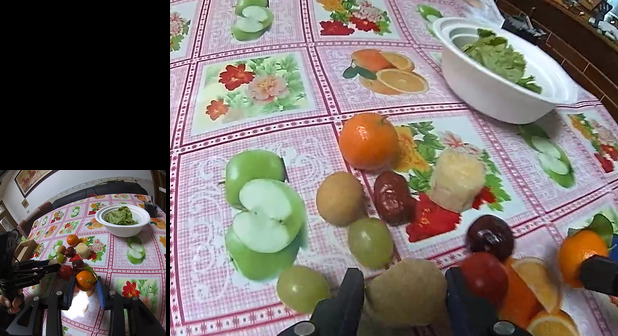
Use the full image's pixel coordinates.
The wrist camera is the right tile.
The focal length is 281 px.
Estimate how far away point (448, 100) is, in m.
0.241
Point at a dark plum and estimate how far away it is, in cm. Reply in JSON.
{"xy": [491, 237], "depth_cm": 14.8}
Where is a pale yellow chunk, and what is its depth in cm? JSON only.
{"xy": [458, 178], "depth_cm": 16.0}
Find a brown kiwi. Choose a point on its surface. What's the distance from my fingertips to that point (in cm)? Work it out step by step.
Where the fingertips would meet: pixel (402, 276), depth ≈ 13.1 cm
Brown kiwi: pixel (340, 198), depth ≈ 13.9 cm
Ahead = object depth − fingertip depth = 13.9 − 13.1 = 0.8 cm
Right of the fingertips ≈ -3.1 cm
Down from the fingertips ≈ -3.8 cm
Distance = √(ahead² + right² + down²) = √(0.8² + (-3.1)² + (-3.8)²) = 5.0 cm
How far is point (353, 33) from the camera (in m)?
0.272
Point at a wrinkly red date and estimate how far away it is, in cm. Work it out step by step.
Position in the image: (391, 196)
Edges: (381, 174), (406, 224)
Apparent size = √((406 − 381)² + (224 − 174)²) = 56 px
Physical size ≈ 3.2 cm
Depth = focal length × physical size / apparent size = 281 × 3.2 / 56 = 16.1 cm
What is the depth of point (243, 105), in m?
0.182
